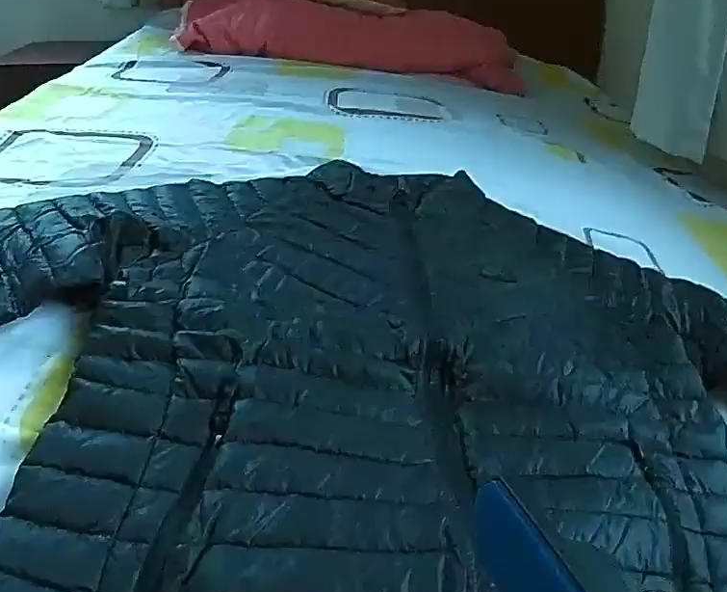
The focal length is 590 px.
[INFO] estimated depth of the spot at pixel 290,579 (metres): 0.26
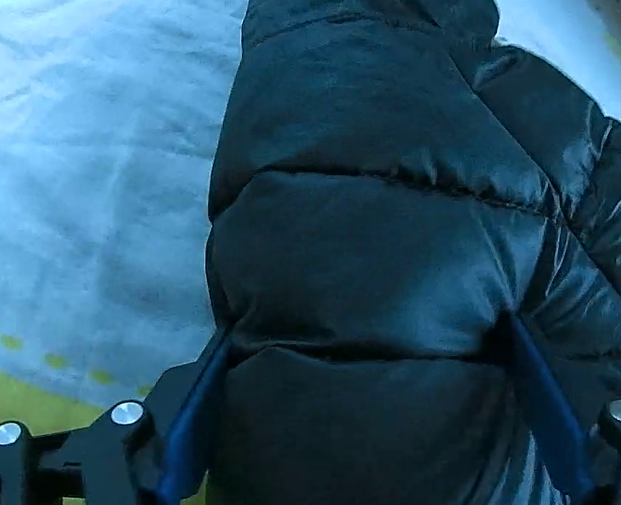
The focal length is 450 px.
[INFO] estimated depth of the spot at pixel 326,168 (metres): 0.11
